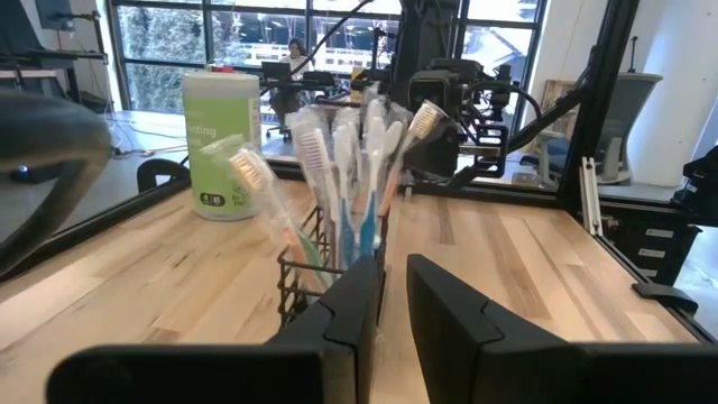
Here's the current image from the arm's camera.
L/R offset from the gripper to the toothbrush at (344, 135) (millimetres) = left 23
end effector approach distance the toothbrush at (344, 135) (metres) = 0.171
